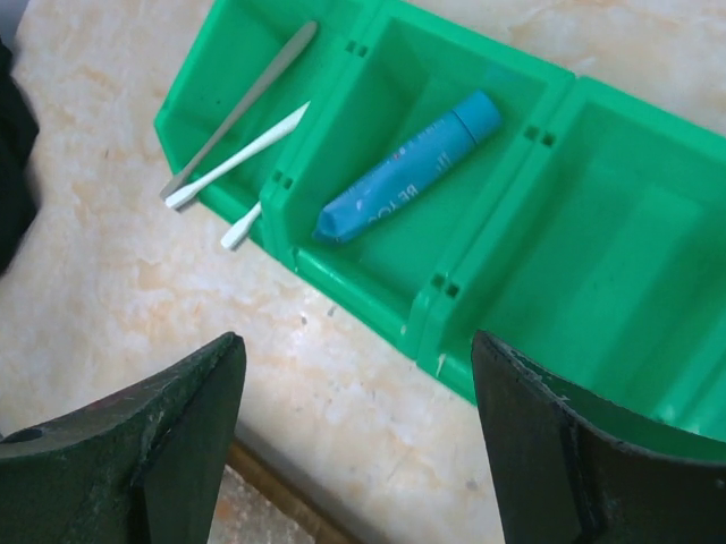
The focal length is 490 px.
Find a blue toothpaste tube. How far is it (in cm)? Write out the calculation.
Pixel: (432, 152)
Edge pixels: (322, 239), (494, 104)
Size in pixels = √((494 − 322)² + (239 − 104)²) = 219 px
Real size ≈ 14.1 cm
Depth = focal length × real size / size in pixels = 490 × 14.1 / 219 = 31.5 cm
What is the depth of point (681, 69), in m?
0.291
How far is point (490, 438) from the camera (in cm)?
12.9
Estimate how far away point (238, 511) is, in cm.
35.9
